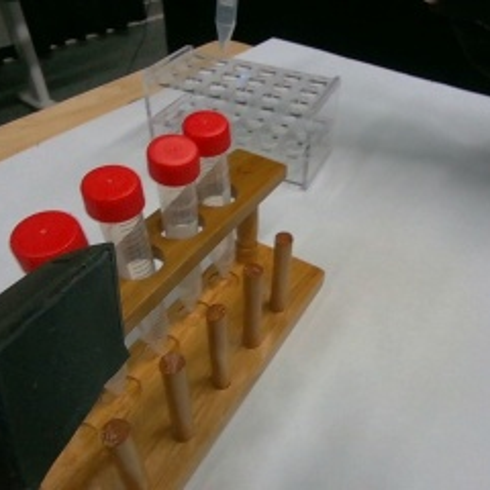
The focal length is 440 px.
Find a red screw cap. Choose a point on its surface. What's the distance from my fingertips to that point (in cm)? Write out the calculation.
Where the fingertips would meet: at (332, 271), depth: about 11.2 cm
Red screw cap: at (172, 150), depth: about 17.5 cm
Forward = object depth - fingertip depth = 17.5 - 11.2 = 6.3 cm
Right of the fingertips: about -5.7 cm
Down from the fingertips: about -4.4 cm
Total distance = sqrt(forward^2 + right^2 + down^2) = sqrt(6.3^2 + (-5.7)^2 + (-4.4)^2) = 9.6 cm
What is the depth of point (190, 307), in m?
0.256
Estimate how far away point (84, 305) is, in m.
0.072
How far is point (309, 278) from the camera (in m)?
0.289
